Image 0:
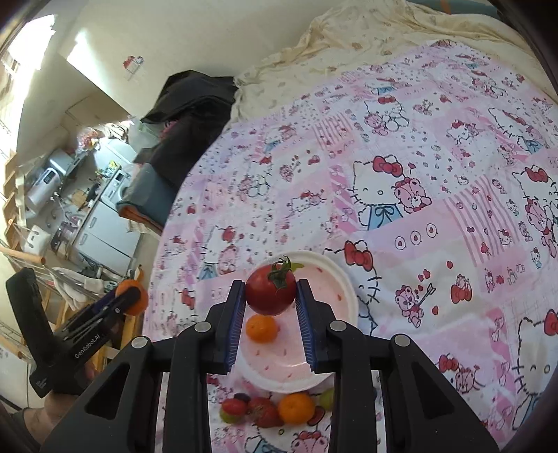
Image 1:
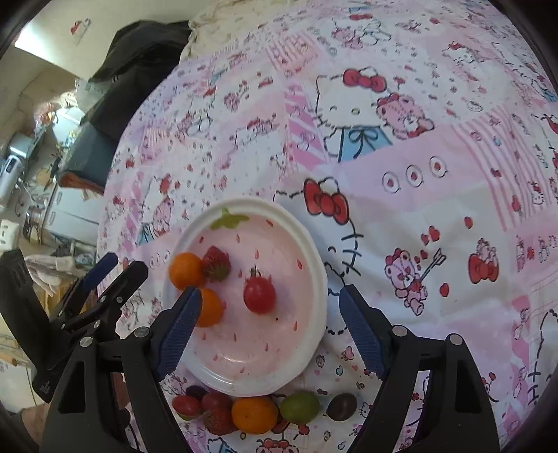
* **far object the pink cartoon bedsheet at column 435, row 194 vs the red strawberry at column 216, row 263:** red strawberry
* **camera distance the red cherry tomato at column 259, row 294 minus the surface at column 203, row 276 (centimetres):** -4.2
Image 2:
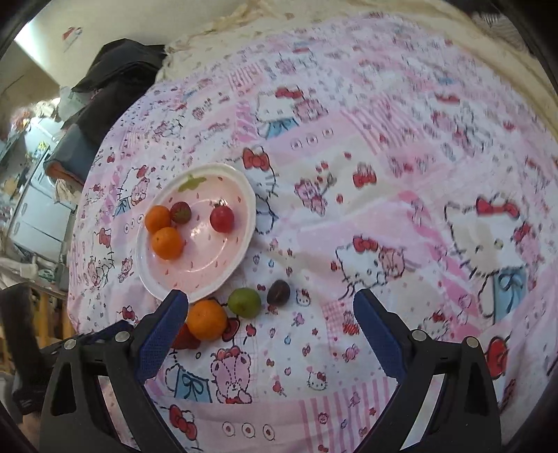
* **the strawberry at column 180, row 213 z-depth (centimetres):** 27.9
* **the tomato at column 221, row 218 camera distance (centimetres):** 25.2
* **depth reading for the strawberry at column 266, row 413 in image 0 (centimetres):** 17.9
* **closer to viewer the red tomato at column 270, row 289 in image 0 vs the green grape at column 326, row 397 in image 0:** red tomato
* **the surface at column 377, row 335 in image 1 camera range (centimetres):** 6.9
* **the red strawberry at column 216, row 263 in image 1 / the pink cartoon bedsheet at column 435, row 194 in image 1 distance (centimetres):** 20.5
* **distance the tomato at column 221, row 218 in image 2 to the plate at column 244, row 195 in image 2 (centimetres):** 3.9
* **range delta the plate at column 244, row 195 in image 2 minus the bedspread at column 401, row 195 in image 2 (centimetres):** 7.1
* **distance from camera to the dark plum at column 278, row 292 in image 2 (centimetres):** 19.6
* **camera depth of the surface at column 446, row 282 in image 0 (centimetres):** 17.0
